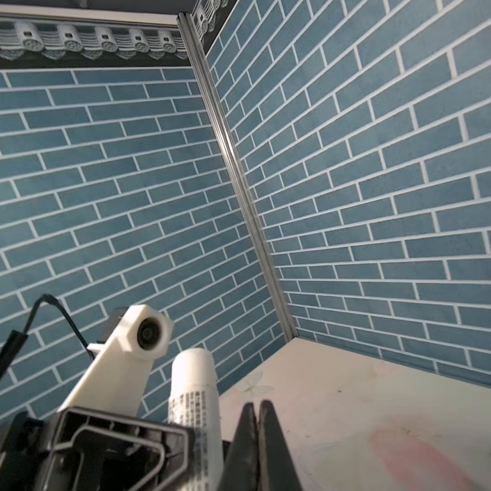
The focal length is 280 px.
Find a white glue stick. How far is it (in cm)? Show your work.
Position in the image: (194, 411)
Opposite edges: (169, 422), (219, 418)
Span in the image = √((219 - 169)² + (422 - 418)²) = 50 px
Real span ≈ 2.3 cm
Depth = focal length · real span / span in the image = 280 · 2.3 / 50 = 12.9 cm
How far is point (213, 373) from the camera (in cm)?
15.1
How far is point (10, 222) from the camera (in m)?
0.57
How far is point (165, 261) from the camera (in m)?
0.73
